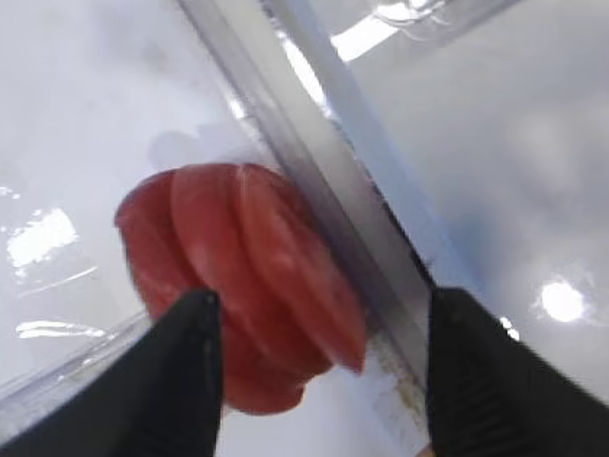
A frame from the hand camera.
1. Depth reading at the red tomato slices @ x=239, y=274? Round it.
Around 8 inches
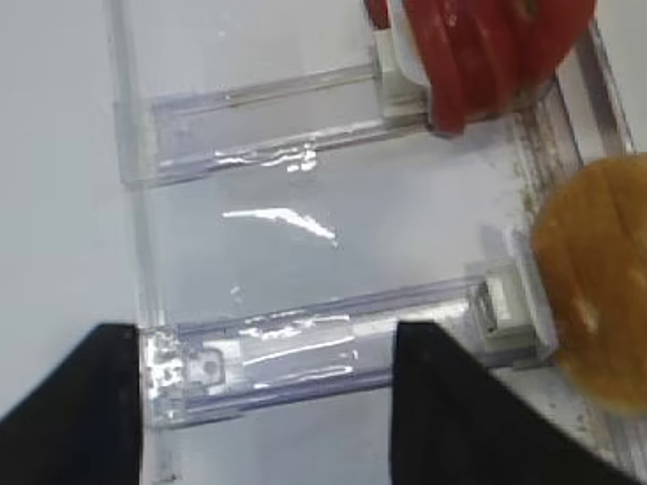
2. Depth reading at the tomato slices @ x=483, y=11? Round it.
Around 13 inches
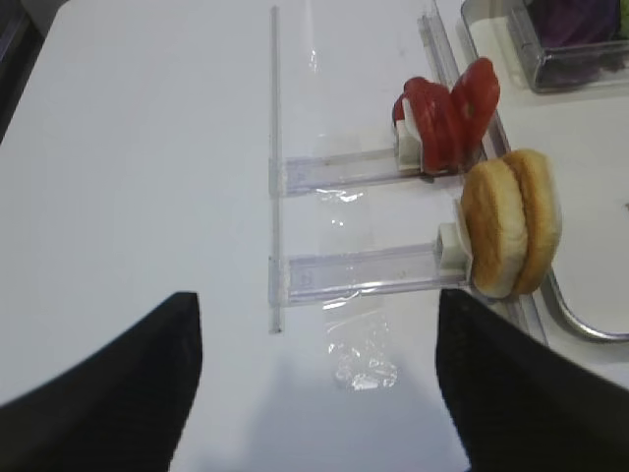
3. Depth reading at pixel x=410, y=423? Round it.
Around 12 inches
